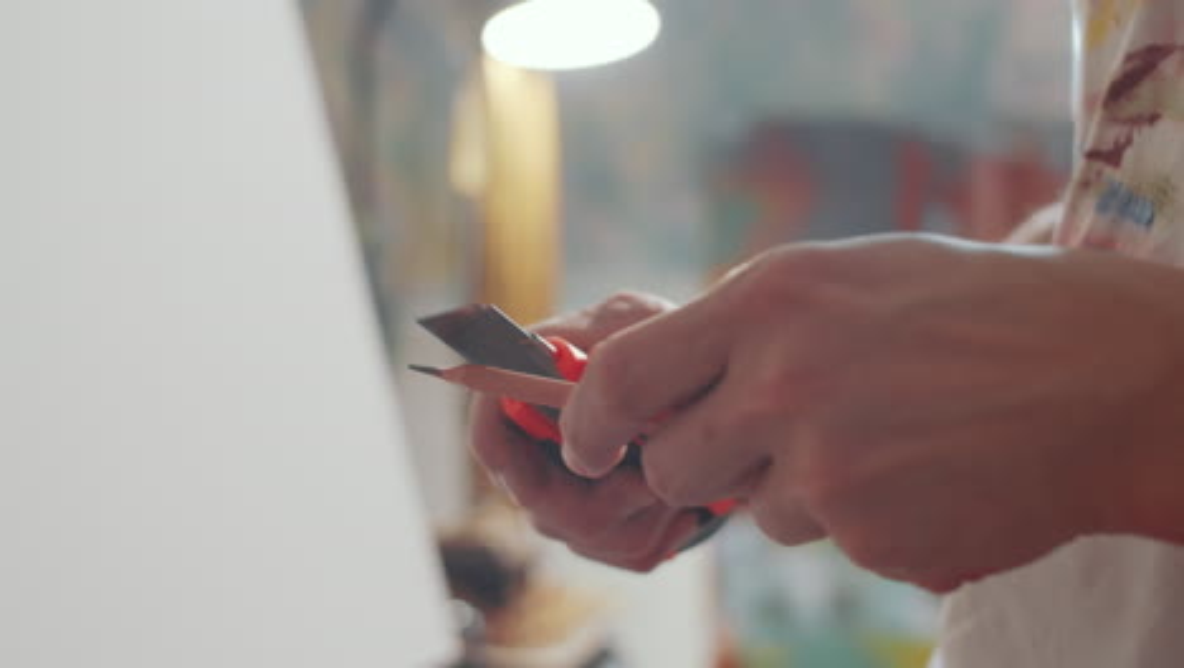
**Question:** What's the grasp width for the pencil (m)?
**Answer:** Close to 0.006 meters.

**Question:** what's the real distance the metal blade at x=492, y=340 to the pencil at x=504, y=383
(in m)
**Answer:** Around 0.011 meters, point to point.

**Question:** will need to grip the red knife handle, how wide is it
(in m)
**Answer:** I'd put it at 0.026 meters.

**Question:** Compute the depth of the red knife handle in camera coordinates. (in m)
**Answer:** 0.321 meters from the camera.

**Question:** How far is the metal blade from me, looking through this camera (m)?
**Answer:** Its depth is about 0.274 meters.

